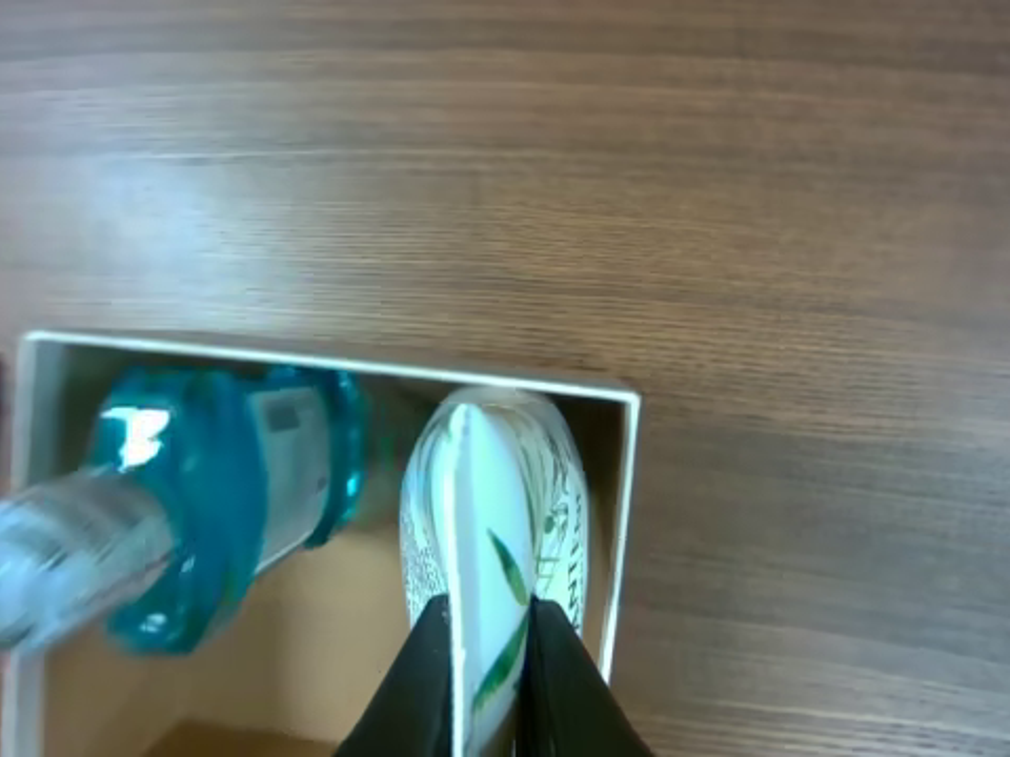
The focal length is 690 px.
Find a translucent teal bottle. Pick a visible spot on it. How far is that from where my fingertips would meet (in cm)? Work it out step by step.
Where the fingertips would meet: at (507, 626), depth: about 9.5 cm
Translucent teal bottle: at (213, 486), depth: about 18.3 cm
Ahead = object depth - fingertip depth = 18.3 - 9.5 = 8.8 cm
Right of the fingertips: about -7.9 cm
Down from the fingertips: about -0.5 cm
Straight-line distance = sqrt(ahead^2 + right^2 + down^2) = sqrt(8.8^2 + (-7.9)^2 + (-0.5)^2) = 11.8 cm
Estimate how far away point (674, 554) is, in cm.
29.4
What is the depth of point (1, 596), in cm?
12.9
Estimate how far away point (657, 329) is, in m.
0.289
